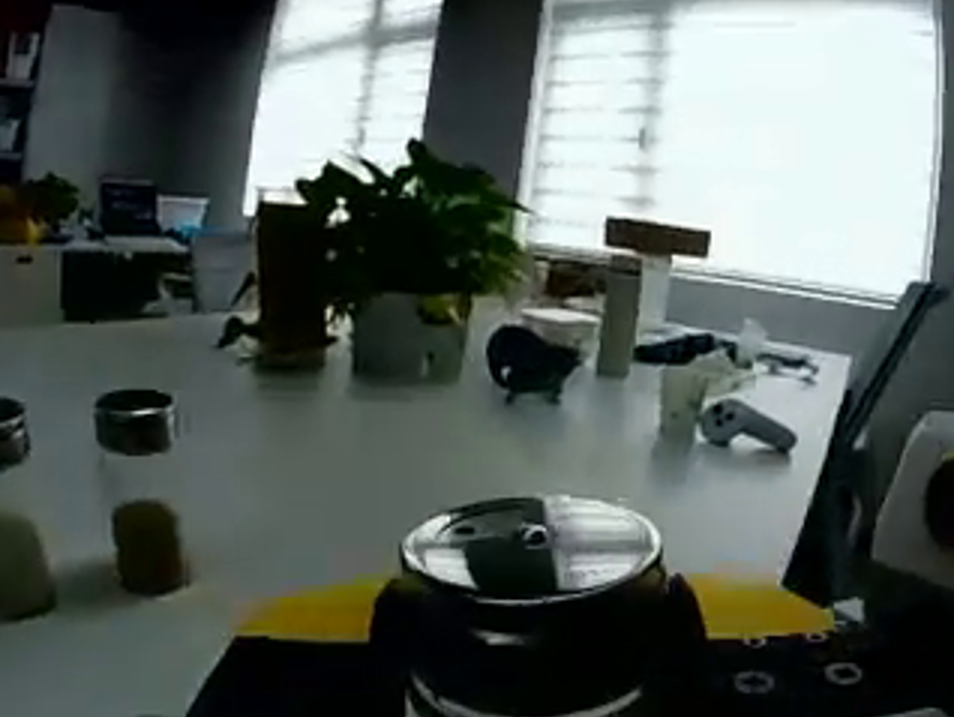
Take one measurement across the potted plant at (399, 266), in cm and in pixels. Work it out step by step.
Real size ≈ 31.1 cm
Endpoints: (328, 286), (514, 235)
Size in the image = √((514 - 328)² + (286 - 235)²) = 193 px
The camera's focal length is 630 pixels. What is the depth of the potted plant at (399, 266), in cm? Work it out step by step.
Distance from the camera = focal length × real size / size in the image = 630 × 31.1 / 193 = 101.5 cm
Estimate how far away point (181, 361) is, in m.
0.842
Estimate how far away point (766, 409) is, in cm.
98.5
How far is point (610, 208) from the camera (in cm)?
257.4
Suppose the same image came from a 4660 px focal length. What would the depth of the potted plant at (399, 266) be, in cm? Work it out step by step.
Distance from the camera = focal length × real size / size in the image = 4660 × 31.1 / 193 = 750.9 cm
